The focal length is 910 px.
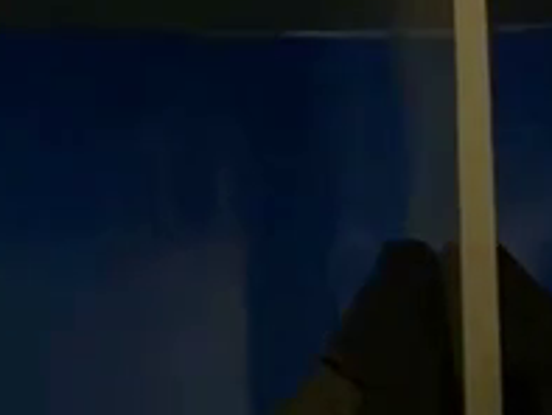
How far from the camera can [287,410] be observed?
6.7 centimetres

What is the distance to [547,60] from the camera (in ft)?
0.828

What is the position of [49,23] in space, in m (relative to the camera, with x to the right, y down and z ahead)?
(-0.062, -0.051, 0.254)

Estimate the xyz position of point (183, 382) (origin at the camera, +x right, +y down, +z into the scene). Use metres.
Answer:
(-0.022, 0.042, 0.229)

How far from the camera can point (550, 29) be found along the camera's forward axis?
0.255m

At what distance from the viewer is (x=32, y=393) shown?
0.229 meters

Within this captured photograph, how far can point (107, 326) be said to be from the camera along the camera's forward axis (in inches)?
9.24

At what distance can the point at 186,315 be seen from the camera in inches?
9.28

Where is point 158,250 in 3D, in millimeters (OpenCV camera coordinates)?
(-30, 11, 241)

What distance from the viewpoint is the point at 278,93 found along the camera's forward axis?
252 mm

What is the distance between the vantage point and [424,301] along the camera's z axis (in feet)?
0.283

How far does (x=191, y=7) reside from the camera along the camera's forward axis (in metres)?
0.246
